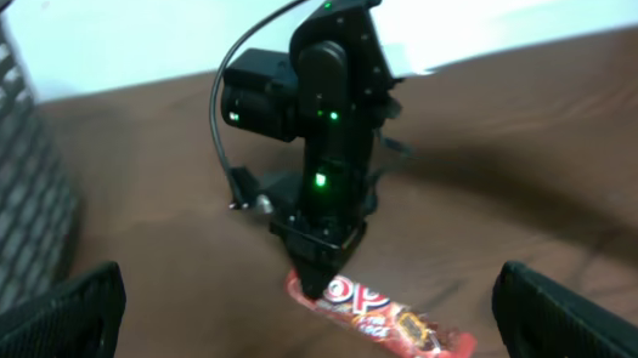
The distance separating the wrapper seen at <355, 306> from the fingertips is 30.1 centimetres.
